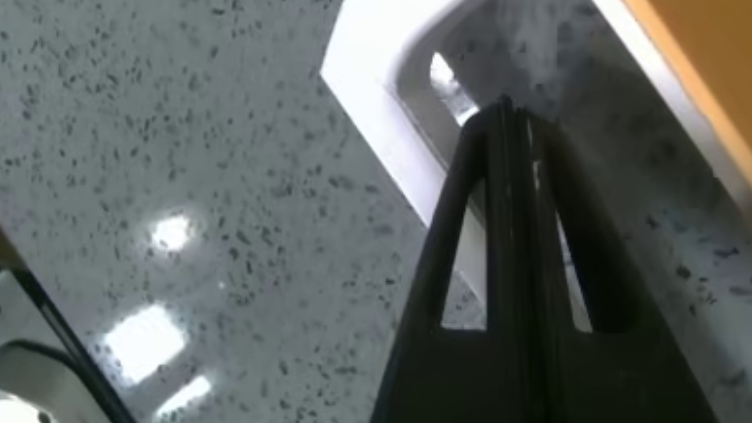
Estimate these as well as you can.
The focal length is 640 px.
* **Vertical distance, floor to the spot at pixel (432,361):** 8 cm.
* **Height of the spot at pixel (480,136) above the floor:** 4 cm.
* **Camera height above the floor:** 14 cm.
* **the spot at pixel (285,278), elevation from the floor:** 0 cm.
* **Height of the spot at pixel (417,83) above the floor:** 3 cm.
